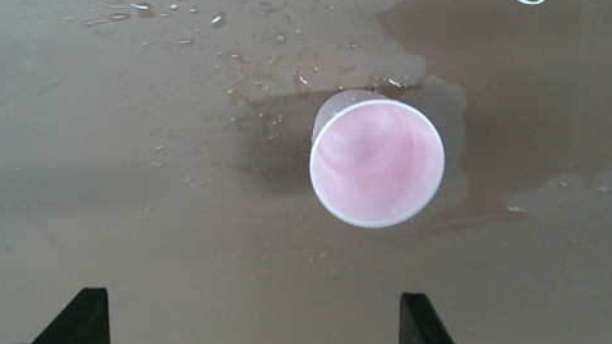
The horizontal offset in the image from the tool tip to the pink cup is 7.6 cm to the right.
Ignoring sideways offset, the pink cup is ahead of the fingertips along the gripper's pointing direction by 20.1 cm.
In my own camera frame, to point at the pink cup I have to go up.
